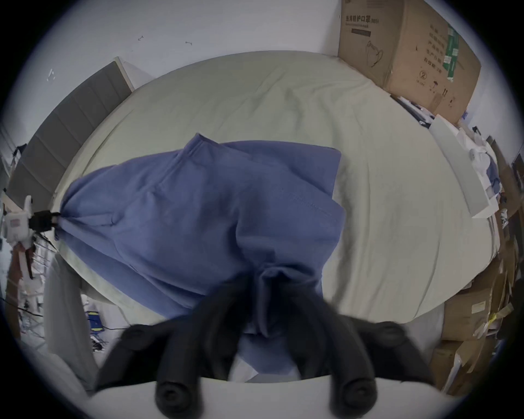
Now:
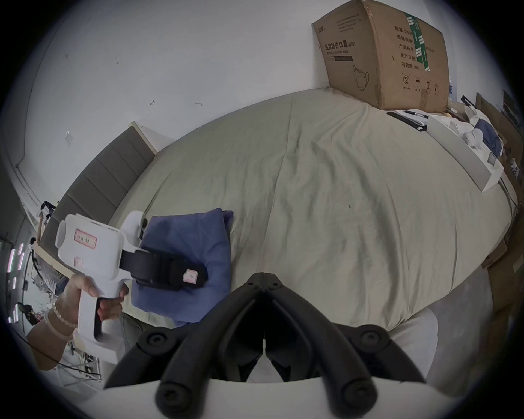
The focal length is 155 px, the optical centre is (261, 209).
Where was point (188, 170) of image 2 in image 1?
[149, 105]
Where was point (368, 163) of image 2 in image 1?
[349, 126]
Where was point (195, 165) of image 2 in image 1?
[158, 101]
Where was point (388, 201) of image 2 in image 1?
[363, 175]
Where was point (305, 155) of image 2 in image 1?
[273, 99]
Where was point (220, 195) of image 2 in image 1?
[163, 130]
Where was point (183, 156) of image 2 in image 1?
[153, 92]
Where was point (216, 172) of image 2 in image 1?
[171, 108]
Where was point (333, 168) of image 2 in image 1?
[301, 118]
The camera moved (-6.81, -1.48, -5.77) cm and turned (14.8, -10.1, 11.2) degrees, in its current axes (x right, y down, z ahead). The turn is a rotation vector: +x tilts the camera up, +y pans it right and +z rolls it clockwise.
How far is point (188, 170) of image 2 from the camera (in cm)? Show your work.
Same point in image 1: (149, 105)
Lens distortion: too large to triangulate
Depth by eye ~ 52.7 cm
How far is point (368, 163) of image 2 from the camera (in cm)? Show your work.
Same point in image 1: (349, 126)
Lens distortion: too large to triangulate
Depth by eye ~ 26.7 cm
